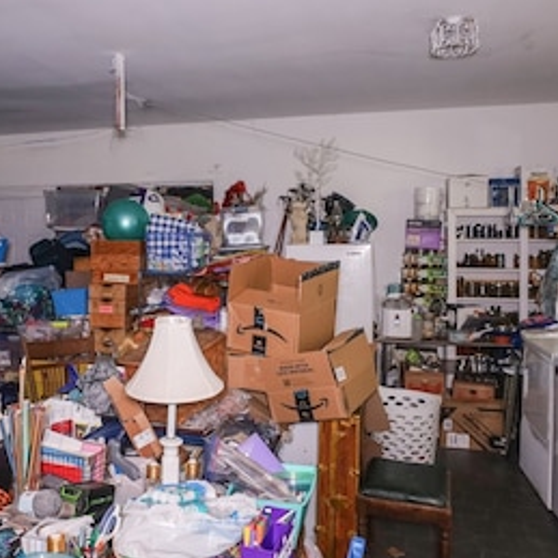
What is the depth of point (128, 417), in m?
2.22
